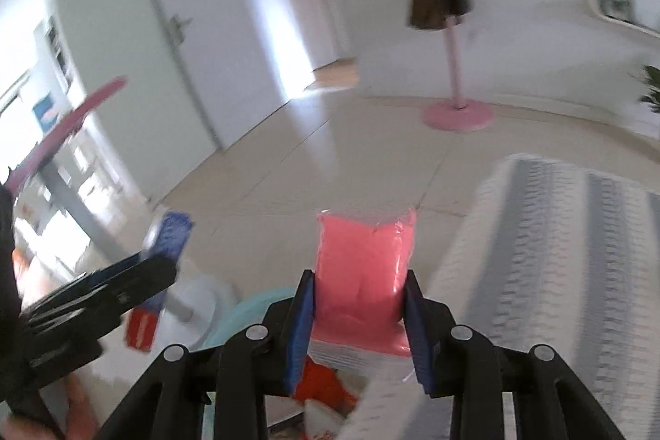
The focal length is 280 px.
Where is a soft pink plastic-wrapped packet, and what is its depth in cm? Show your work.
Location: (362, 258)
Edges: (315, 278), (404, 282)
Size in the image = √((404 - 315)² + (282 - 278)²) = 89 px
Actual size ≈ 3.6 cm
Depth = focal length · actual size / size in the image = 280 · 3.6 / 89 = 11.3 cm
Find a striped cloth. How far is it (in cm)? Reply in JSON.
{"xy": [561, 256], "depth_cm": 25.7}
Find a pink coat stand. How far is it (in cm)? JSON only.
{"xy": [461, 115], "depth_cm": 128.9}
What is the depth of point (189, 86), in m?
1.462
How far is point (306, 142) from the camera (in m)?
1.517
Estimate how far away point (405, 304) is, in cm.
10.7
